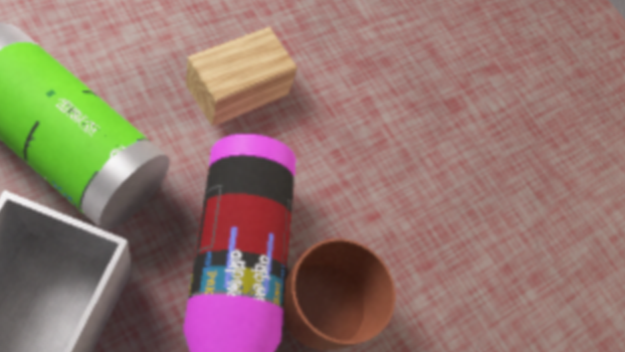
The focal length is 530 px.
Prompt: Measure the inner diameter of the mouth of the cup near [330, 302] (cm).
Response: 7

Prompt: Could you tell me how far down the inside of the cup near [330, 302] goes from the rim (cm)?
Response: 5

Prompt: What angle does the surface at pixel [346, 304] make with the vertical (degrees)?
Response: 90

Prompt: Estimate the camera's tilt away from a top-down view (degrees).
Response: 31

